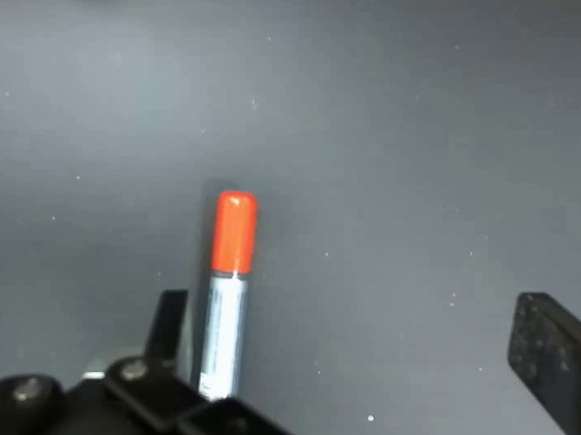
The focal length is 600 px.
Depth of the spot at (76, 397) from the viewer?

Depth: 4.3 in.

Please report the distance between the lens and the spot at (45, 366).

The camera is 10.9 in from the spot at (45, 366).

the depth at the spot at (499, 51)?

The camera is 12.1 in from the spot at (499, 51).

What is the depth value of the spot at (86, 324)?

That's 11.0 in.

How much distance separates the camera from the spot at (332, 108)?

It's roughly 11.5 in from the lens.

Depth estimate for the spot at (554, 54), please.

Depth: 12.3 in.

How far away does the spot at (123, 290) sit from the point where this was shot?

I'd say 11.0 in.

